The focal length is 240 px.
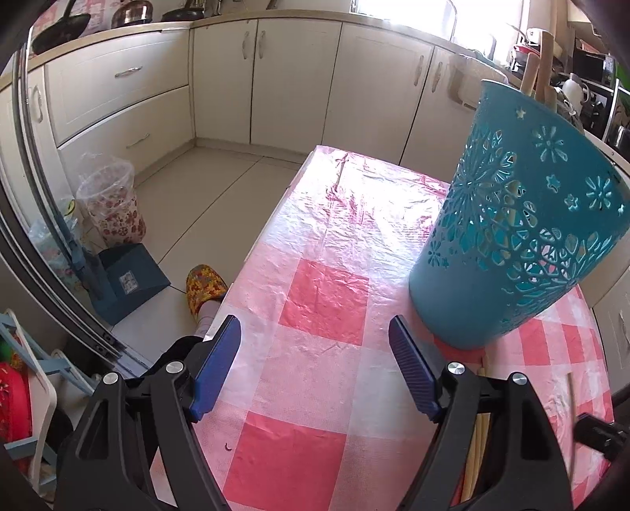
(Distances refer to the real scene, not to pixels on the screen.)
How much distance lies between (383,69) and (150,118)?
1.020m

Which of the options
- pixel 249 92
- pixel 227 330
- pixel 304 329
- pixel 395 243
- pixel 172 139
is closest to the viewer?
pixel 227 330

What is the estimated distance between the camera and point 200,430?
0.293ft

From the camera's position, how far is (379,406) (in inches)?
4.59

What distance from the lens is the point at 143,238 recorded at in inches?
28.18

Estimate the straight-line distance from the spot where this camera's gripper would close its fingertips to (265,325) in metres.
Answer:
0.031

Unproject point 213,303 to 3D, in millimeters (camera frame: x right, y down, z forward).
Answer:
(-223, 107, 500)

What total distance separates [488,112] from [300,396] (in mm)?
178

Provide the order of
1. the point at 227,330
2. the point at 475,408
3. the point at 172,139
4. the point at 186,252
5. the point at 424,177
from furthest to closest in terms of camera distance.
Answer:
the point at 172,139 → the point at 186,252 → the point at 424,177 → the point at 227,330 → the point at 475,408

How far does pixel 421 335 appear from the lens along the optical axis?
15.4cm

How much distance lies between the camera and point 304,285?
0.165 meters

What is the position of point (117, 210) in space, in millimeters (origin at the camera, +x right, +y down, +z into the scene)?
(-595, -137, 551)

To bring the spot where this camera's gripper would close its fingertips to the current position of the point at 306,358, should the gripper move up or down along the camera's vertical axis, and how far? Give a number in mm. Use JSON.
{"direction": "down", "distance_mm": 25}

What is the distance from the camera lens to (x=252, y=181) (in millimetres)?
1021

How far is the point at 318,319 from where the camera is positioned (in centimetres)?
15.0

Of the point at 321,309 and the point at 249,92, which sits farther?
the point at 249,92

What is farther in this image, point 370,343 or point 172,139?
point 172,139

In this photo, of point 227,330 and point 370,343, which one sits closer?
point 227,330

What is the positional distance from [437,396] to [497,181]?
9.5 centimetres

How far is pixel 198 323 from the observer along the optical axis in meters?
0.483

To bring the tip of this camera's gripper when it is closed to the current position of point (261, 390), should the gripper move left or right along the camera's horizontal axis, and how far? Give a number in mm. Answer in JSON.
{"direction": "left", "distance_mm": 27}

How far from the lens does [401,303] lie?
17.0 cm

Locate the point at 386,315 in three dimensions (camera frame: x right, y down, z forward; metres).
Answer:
(0.051, 0.042, 0.161)

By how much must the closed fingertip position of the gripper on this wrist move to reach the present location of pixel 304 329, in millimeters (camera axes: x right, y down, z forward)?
(-5, 11, 13)

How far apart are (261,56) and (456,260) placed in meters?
1.129

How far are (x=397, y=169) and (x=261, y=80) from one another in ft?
3.045

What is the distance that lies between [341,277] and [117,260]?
804 mm
